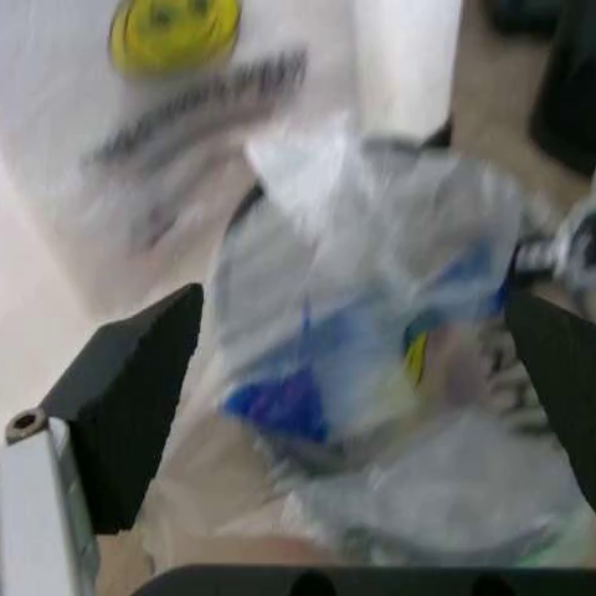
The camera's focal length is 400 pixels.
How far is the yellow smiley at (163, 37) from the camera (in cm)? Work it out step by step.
Real span ≈ 10.9 cm
Edge pixels: (111, 37), (235, 37)
Apparent span = 235 − 111 = 124 px
Distance = focal length × real span ÷ apparent span = 400 × 10.9 ÷ 124 = 35.2 cm
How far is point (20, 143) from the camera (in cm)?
30.9
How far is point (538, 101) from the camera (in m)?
0.799
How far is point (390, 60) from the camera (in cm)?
61.9
